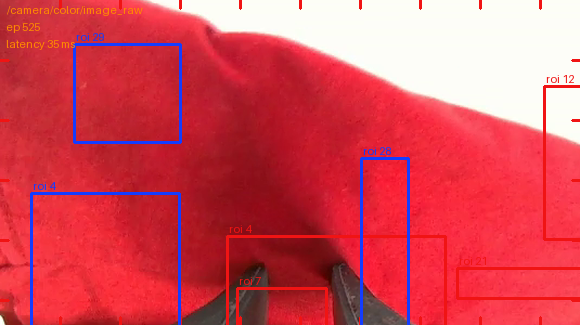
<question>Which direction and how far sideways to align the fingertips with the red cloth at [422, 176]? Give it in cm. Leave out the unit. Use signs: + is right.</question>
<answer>+3.9</answer>
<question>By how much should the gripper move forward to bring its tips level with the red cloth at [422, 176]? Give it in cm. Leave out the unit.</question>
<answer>1.3</answer>
